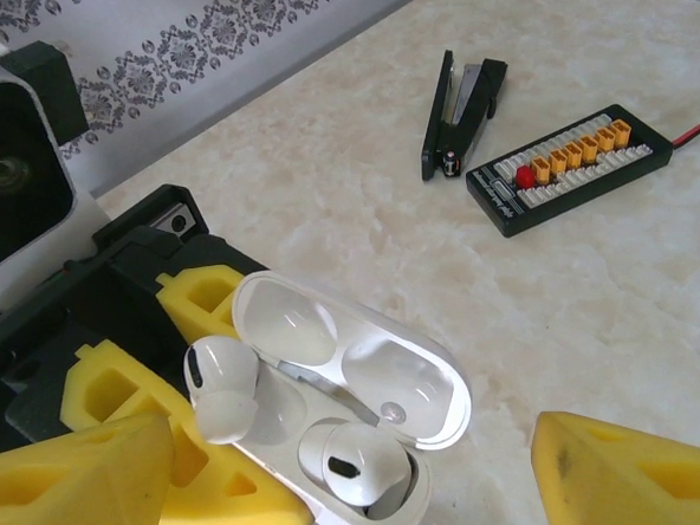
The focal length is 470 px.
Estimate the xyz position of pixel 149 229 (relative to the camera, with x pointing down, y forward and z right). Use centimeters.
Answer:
(-1.0, 14.3, -6.2)

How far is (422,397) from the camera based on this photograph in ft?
0.312

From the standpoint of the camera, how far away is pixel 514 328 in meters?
0.321

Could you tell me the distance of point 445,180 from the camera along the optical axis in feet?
1.375

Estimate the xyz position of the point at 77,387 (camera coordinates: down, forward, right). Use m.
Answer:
(0.029, 0.106, -0.063)

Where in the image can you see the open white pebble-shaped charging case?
(361, 368)

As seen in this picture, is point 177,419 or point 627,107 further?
point 627,107

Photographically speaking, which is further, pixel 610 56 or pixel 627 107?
pixel 610 56

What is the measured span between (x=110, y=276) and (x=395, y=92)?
0.445 metres

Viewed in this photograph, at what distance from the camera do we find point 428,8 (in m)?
0.605

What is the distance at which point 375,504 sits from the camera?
90 mm

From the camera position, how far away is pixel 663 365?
0.280 metres

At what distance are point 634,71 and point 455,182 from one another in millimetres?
205

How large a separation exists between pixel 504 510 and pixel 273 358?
0.218m

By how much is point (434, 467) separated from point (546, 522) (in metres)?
0.066

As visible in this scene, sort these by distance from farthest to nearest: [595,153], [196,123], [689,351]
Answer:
[196,123]
[595,153]
[689,351]

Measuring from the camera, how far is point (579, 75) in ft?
1.480

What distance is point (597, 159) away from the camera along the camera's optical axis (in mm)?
366
